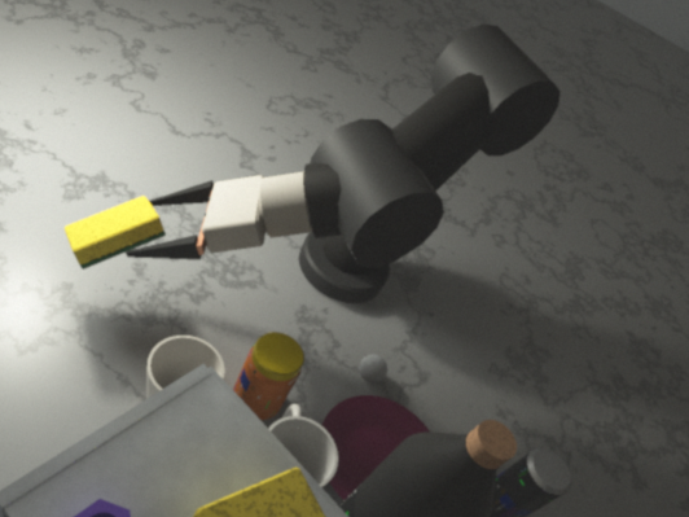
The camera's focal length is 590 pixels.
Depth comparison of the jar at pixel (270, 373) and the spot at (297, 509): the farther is the jar at pixel (270, 373).
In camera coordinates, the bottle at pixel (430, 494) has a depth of 42.6 cm.
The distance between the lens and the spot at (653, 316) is 115.7 cm.
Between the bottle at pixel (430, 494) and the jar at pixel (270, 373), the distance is 25.3 cm.
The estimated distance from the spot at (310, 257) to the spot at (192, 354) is 29.5 cm.
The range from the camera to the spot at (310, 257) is 87.4 cm.
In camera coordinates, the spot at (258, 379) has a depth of 63.7 cm.
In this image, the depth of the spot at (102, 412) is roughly 63.2 cm.
